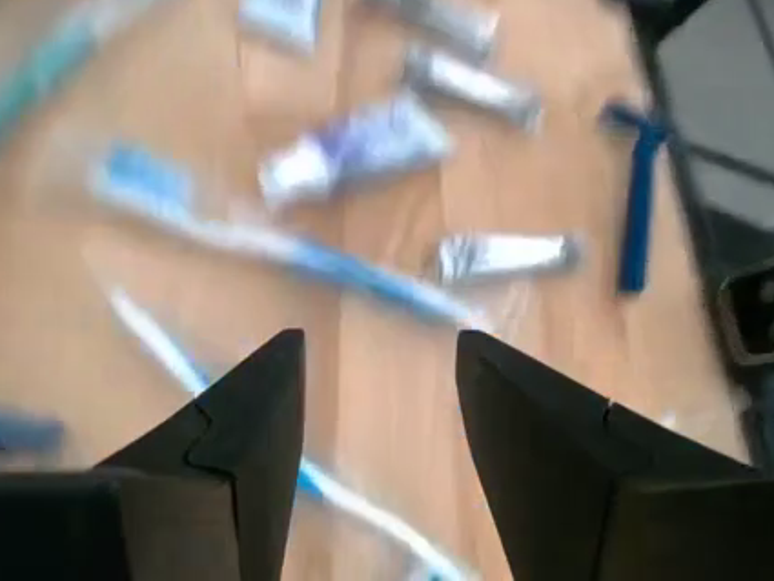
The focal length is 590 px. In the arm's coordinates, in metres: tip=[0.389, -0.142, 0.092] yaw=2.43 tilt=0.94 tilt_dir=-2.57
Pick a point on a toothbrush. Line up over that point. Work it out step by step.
Toothbrush: pixel (319, 487)
Spot straight below the gripper: (258, 462)
Offset right in the picture: about 0.021 m
Offset up in the picture: about -0.007 m
Picture right, in the arm's axes = (cos(yaw), sin(yaw)) = (cos(2.43), sin(2.43)) = (-0.757, 0.653)
Picture up, in the arm's axes = (-sin(yaw), cos(yaw)) = (-0.653, -0.757)
Move = offset right * picture right + offset up * picture up = 0.021 * (-0.757, 0.653) + (-0.007) * (-0.653, -0.757) = (-0.011, 0.019) m
New position = tip + move = (0.389, -0.142) + (-0.011, 0.019) = (0.378, -0.123) m
Distance to move = sqrt((-0.011)^2 + 0.019^2) = 0.022 m
Lined up to begin with (within 0.02 m)? 0.022 >= 0.02, so no
